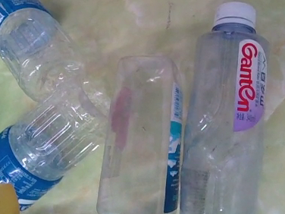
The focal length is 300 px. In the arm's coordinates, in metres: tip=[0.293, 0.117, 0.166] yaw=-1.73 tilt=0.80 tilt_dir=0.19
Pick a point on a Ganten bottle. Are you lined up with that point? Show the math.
Ganten bottle: pixel (224, 139)
Going straight down, the gripper lands at: (218, 182)
Gap right in the picture ≈ 0.007 m
Gap up in the picture ≈ 0.025 m
Picture right, in the arm's axes = (cos(yaw), sin(yaw)) = (cos(-1.73), sin(-1.73)) = (-0.159, -0.987)
Picture up, in the arm's axes = (-sin(yaw), cos(yaw)) = (0.987, -0.159)
Move = gap right × picture right + gap up × picture up = 0.007 × (-0.159, -0.987) + 0.025 × (0.987, -0.159) = (0.024, -0.011) m
Target = tip + move = (0.293, 0.117) + (0.024, -0.011) = (0.317, 0.106) m
Distance to move = √(0.024² + (-0.011)²) = 0.026 m
Lined up (within 0.02 m)? 0.026 ≥ 0.02, so no
